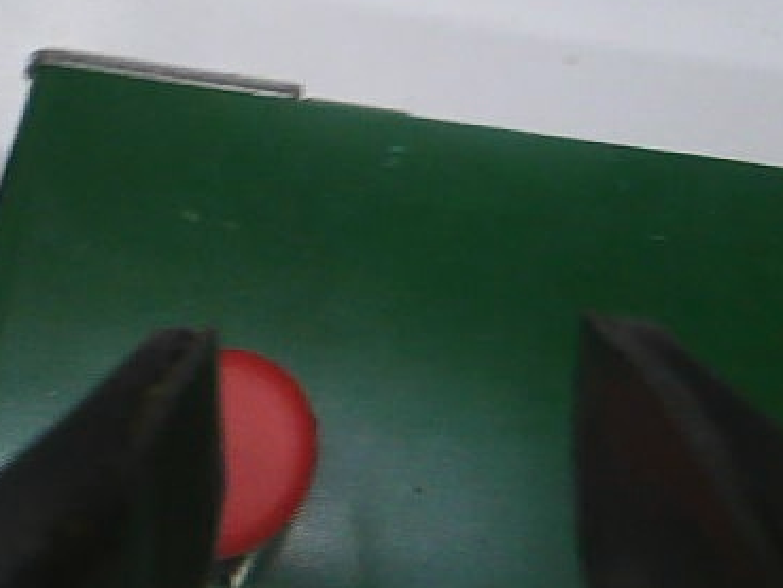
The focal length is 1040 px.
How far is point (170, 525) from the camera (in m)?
0.094
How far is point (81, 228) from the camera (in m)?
0.283
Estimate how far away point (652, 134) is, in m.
0.388
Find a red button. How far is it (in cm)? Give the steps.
Position in the image: (266, 448)
Edges: (265, 545), (269, 360)
Apparent size = √((269 - 265)² + (545 - 360)²) = 185 px
True size ≈ 3.8 cm
Distance from the camera = focal length · true size / apparent size = 1040 · 3.8 / 185 = 21.4 cm
